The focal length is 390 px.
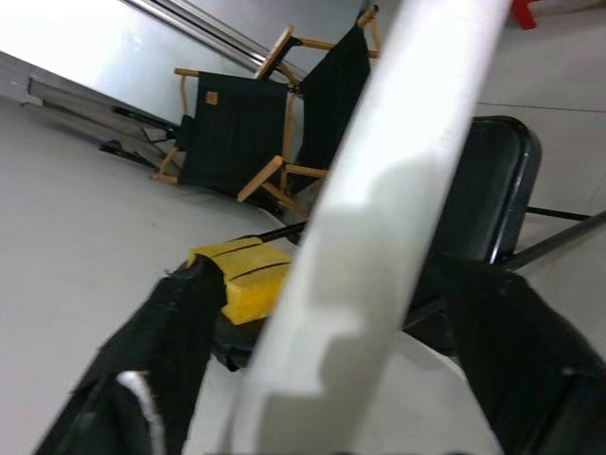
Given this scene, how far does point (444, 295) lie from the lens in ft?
0.329

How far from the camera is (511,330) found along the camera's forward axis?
0.245 ft

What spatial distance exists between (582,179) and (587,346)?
1.006m

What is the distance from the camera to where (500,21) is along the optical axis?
14.9 centimetres

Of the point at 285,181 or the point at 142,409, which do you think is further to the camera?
the point at 285,181

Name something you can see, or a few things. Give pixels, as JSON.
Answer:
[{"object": "leg", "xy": [380, 218]}]

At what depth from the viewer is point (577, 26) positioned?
3.126 ft

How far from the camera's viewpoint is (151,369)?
0.213ft

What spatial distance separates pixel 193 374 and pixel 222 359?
0.381 m

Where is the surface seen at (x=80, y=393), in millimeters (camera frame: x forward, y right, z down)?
(61, -36, 26)

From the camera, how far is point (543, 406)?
0.221 ft

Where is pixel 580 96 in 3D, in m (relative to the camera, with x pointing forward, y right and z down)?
(0.910, 0.648, -0.315)

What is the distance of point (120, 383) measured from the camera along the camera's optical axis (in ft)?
0.205

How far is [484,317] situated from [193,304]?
6.3cm

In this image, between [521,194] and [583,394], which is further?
[521,194]

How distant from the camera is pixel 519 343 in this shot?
0.073 m

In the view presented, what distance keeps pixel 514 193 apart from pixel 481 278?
1.883ft

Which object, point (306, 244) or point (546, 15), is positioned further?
point (546, 15)
